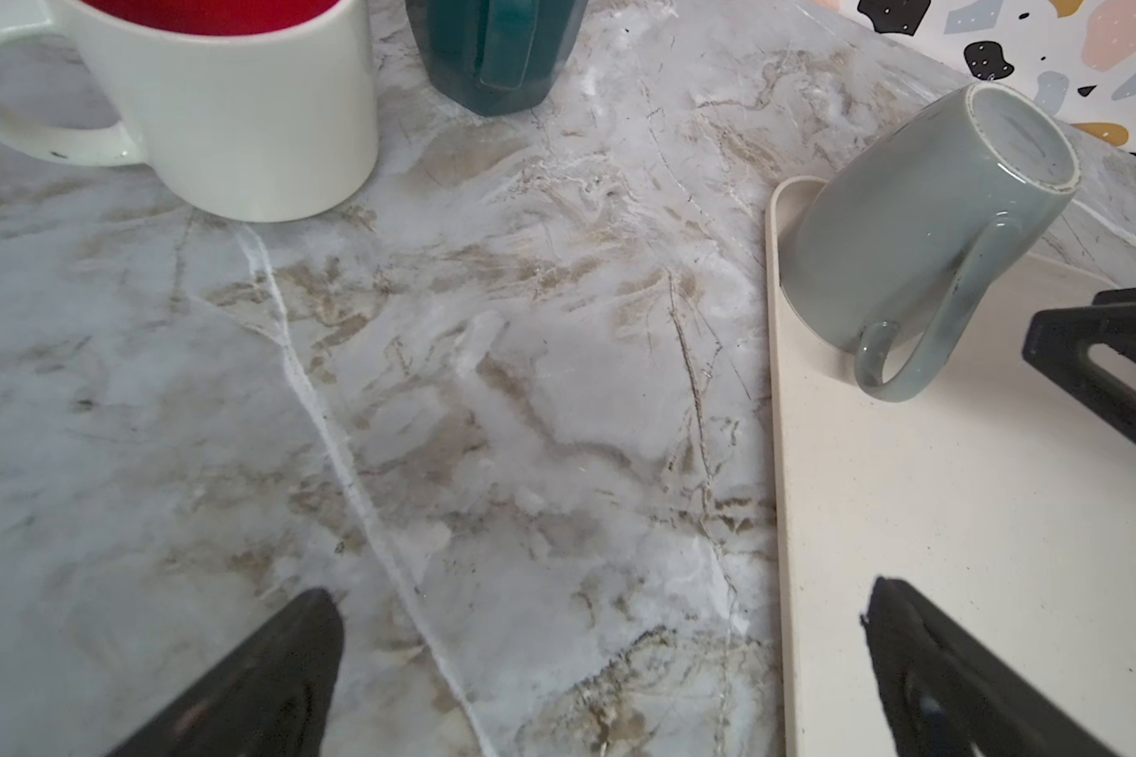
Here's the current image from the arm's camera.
Give me the width of the mug located at [942, 203], please.
[A] 7.0 centimetres [B] 10.3 centimetres [C] 15.2 centimetres
Answer: A
What is the Euclidean distance between the handle located at [1, 19] and the marble located at [429, 401]?
[A] 8.0 centimetres [B] 15.1 centimetres [C] 4.3 centimetres
Answer: B
Identify whichever of the mug located at [942, 203] and the beige tray located at [978, 491] lies farther from the camera.
[A] the beige tray [B] the mug
Answer: A
Depth of the marble located at [429, 401] from the viewer?
[A] 9.1 centimetres [B] 4.2 centimetres [C] 19.6 centimetres
Answer: C
